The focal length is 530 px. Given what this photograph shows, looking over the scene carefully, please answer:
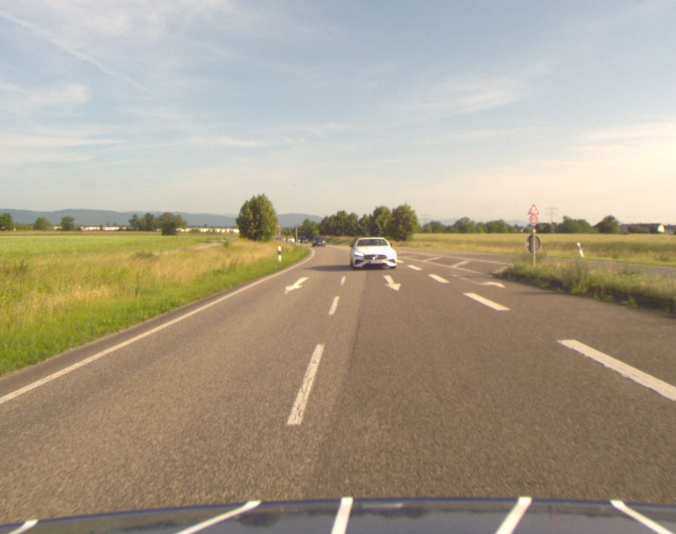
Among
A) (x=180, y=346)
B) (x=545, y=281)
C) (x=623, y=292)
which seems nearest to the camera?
(x=180, y=346)

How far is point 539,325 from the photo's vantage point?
355 inches

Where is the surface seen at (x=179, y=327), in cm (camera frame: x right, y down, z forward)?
(-298, 113, 1014)

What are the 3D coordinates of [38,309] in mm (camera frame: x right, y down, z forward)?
(-6470, 889, 11614)

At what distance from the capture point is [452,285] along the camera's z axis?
16148 mm

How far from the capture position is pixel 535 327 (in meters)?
8.83

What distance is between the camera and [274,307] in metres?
12.5

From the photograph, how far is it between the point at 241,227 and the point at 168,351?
65.9 m

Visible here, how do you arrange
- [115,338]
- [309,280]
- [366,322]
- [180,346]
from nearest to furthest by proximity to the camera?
[180,346] → [115,338] → [366,322] → [309,280]

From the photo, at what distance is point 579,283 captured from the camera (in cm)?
1240

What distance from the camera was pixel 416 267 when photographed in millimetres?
24461

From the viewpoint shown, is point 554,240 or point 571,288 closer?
point 571,288

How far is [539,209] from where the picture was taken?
34.5 metres

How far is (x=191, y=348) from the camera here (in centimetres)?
831

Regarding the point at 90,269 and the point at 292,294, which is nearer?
the point at 292,294

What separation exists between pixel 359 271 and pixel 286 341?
14138 mm

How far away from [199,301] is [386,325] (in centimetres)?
582

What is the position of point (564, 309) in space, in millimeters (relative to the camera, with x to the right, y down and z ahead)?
(4664, 854, 10730)

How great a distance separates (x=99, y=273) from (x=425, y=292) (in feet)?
40.8

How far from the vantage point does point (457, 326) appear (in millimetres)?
9319

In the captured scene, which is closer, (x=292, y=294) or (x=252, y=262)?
(x=292, y=294)

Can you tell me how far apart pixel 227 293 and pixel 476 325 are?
8.56 meters

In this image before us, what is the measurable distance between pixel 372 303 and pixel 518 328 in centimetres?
402
